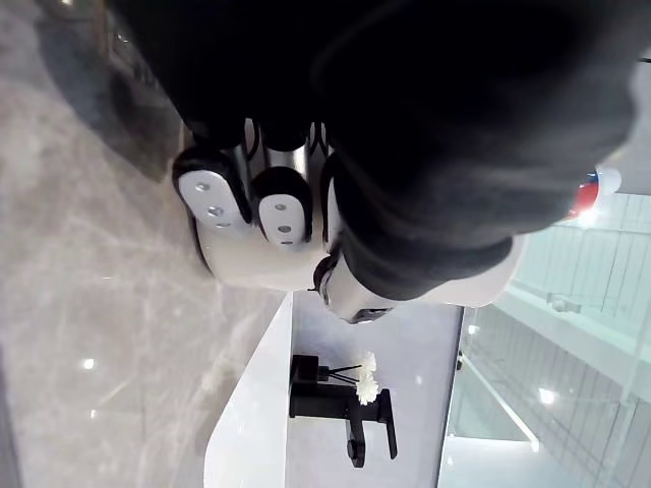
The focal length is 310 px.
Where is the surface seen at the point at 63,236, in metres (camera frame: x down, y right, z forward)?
(-0.004, -0.066, 0.076)

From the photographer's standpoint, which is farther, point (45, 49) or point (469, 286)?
point (469, 286)

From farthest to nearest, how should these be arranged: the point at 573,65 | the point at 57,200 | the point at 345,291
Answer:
the point at 345,291, the point at 57,200, the point at 573,65

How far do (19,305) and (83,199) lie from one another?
29 mm

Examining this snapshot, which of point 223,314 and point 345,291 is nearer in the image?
point 345,291

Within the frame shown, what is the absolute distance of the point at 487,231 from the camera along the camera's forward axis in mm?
65

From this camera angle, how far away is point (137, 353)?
10.6cm

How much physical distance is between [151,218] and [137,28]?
0.062 meters

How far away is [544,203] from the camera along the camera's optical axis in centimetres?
5.8

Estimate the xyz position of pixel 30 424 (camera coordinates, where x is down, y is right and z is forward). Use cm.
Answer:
(3.9, -7.0, 7.0)

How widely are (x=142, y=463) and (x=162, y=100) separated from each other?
0.129m

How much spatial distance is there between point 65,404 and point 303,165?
9.3cm

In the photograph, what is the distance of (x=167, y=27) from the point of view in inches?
2.33

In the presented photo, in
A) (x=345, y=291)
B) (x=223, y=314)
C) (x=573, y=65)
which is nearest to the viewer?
(x=573, y=65)

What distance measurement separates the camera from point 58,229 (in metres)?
0.074

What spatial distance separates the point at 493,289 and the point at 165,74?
0.149 m

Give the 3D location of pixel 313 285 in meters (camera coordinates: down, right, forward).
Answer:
(0.015, -0.010, 0.144)

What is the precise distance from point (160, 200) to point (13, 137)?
49 mm

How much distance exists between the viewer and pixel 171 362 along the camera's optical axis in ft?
0.410

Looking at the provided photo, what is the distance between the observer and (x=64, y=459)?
0.079 meters

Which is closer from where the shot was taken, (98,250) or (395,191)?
(395,191)

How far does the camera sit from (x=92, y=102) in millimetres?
81

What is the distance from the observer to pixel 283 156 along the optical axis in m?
0.100
